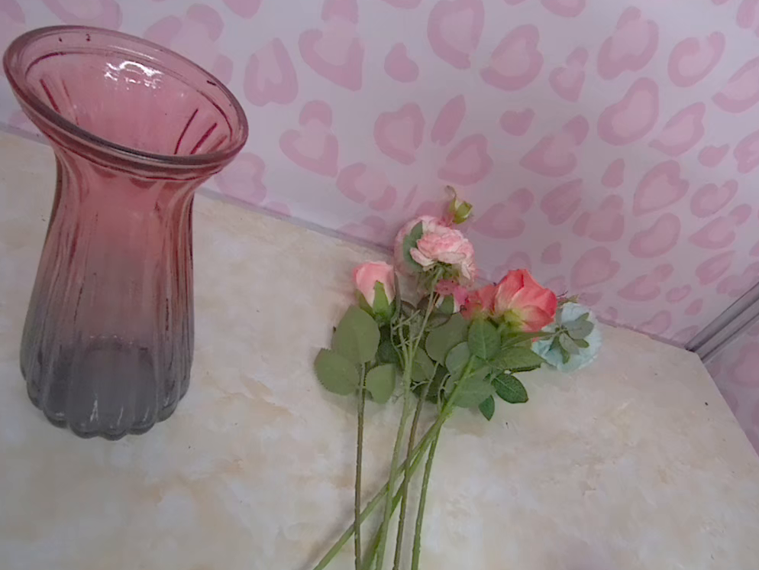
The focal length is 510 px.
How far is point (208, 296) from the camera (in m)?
0.468
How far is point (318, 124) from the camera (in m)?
0.549
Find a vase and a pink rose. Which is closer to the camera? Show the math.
Vase: pixel (143, 124), depth ~ 26.8 cm
Pink rose: pixel (373, 274), depth ~ 51.7 cm
Compare the depths: 26.8 < 51.7
Closer: vase
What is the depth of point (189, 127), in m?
0.272
